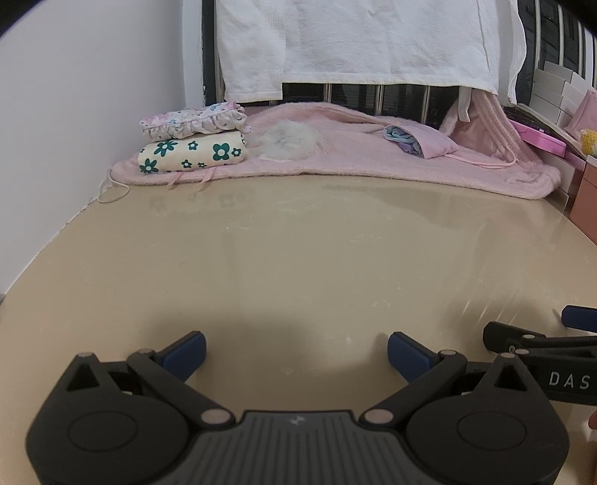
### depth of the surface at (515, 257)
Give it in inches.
Somewhere near 9.4 inches.

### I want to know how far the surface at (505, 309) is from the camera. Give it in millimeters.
I'd estimate 181 millimeters.

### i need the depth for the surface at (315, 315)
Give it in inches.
Depth: 7.1 inches.

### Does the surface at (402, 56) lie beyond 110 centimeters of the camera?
No

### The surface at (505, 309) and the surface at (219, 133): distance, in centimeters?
roughly 40.3 centimeters

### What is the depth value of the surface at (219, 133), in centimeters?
It's 35.5 centimeters away.

